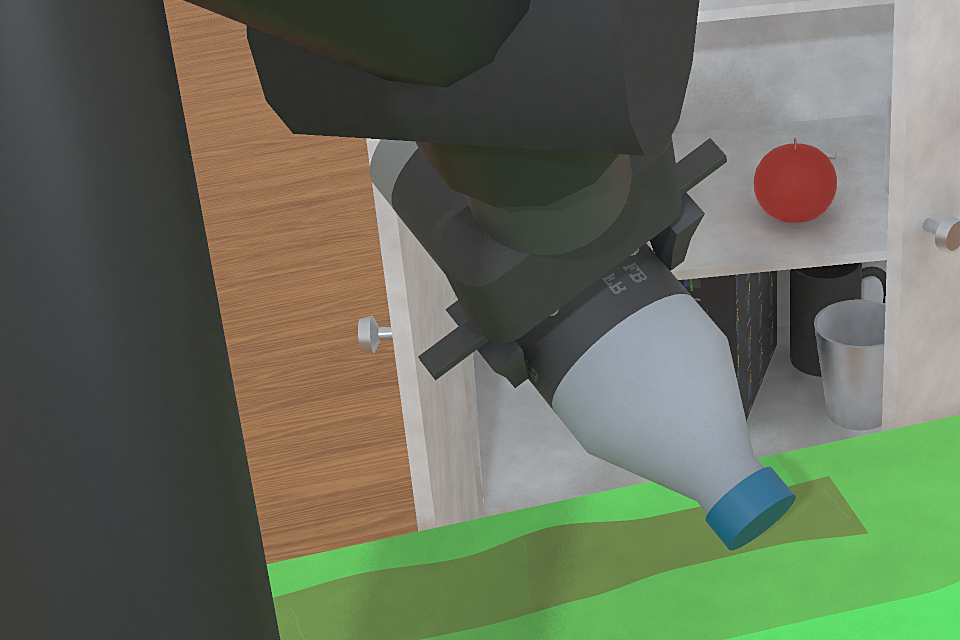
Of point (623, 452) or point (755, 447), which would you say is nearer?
point (623, 452)

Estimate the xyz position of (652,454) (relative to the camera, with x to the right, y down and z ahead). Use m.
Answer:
(0.060, 0.047, 0.645)

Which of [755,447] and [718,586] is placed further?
[755,447]

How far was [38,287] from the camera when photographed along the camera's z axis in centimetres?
27.7

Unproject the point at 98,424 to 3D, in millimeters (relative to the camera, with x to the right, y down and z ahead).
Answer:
(-60, 17, 293)

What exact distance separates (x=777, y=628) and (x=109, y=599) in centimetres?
42.0

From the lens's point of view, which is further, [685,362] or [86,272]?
[685,362]

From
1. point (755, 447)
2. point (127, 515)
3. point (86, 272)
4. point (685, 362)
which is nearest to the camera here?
point (86, 272)

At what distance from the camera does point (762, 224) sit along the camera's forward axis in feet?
5.51

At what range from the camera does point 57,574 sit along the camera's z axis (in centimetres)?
30.3

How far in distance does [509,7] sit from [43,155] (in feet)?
0.51

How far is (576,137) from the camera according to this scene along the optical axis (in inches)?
16.93

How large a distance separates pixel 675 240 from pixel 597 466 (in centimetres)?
117.0

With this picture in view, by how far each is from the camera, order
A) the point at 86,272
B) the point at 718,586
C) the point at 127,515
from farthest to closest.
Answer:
the point at 718,586, the point at 127,515, the point at 86,272

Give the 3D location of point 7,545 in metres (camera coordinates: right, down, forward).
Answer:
(-0.077, 0.037, 0.299)

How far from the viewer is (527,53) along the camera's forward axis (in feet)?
1.35

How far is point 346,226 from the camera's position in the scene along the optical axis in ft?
9.18

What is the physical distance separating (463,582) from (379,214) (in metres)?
0.57

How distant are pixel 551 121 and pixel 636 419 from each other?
23.4cm

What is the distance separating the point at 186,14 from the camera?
361.3cm

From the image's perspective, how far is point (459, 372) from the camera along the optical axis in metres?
1.63

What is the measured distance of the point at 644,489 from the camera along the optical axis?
2.510 feet
